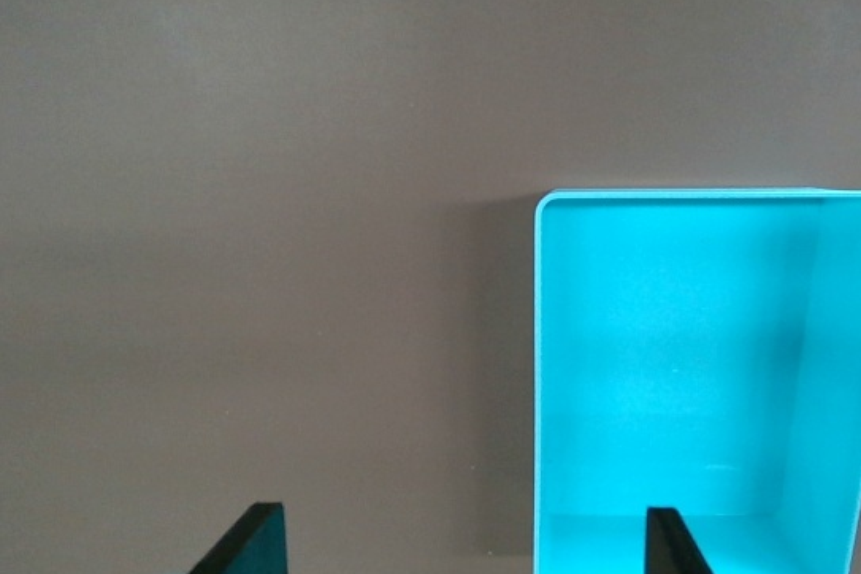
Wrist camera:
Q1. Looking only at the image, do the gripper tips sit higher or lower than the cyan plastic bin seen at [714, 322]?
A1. lower

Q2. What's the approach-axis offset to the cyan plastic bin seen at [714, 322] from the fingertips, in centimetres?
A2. 35.4

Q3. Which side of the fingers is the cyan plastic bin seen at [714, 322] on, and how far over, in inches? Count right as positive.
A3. 7.3

